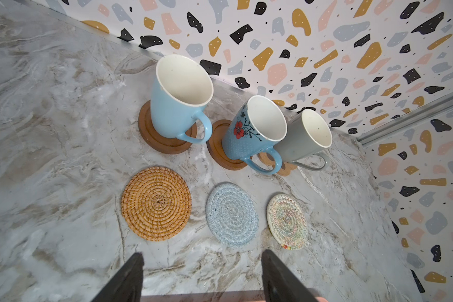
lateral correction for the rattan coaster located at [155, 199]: Left.
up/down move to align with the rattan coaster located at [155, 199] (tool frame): 80 mm down.
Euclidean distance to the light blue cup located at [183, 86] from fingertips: 251 mm.
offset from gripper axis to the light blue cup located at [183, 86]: 26 mm left; 66 mm up.
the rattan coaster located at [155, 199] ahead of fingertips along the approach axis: 158 mm.
